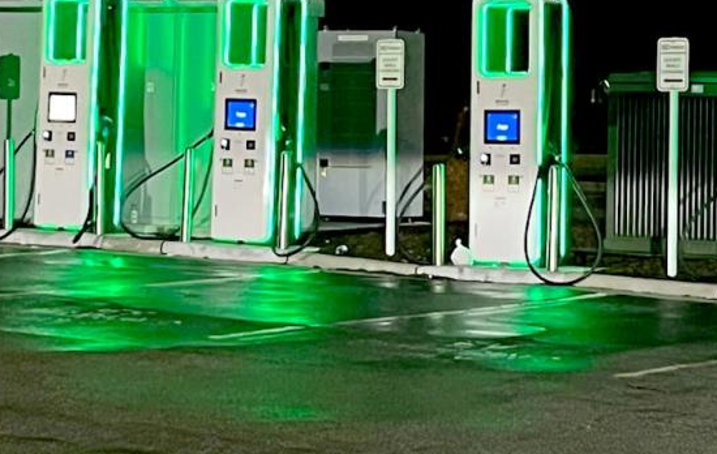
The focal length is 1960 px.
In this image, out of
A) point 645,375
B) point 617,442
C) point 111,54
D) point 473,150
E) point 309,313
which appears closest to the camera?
point 617,442

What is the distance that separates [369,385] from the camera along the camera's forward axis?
12366mm

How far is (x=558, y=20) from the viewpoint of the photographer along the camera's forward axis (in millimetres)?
19705

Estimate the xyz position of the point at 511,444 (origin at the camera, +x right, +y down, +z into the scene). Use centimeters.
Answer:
(80, 114, 1028)

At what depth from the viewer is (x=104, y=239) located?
23105 mm

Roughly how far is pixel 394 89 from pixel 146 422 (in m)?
10.6

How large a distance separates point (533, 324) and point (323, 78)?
1037 centimetres

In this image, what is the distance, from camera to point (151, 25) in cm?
2417

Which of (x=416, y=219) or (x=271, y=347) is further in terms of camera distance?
(x=416, y=219)

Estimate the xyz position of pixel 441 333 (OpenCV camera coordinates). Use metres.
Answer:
(0.64, 0.82, 15.21)

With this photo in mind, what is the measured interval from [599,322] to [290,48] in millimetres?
7244

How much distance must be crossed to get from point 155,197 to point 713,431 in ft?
47.3

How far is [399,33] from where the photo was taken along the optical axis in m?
24.9

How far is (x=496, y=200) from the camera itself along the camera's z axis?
1995cm

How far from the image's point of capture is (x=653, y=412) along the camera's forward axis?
37.2ft

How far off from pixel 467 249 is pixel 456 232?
110 inches

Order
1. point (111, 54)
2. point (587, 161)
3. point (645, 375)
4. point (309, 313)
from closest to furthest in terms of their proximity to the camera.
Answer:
point (645, 375) < point (309, 313) < point (111, 54) < point (587, 161)

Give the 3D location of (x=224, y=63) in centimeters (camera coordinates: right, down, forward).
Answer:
(-150, -184, 2217)

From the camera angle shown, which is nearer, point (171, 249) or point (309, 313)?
point (309, 313)

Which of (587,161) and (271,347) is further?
(587,161)

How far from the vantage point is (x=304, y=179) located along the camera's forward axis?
22204mm

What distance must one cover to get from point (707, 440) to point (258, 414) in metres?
2.55

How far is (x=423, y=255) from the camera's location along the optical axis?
21300mm
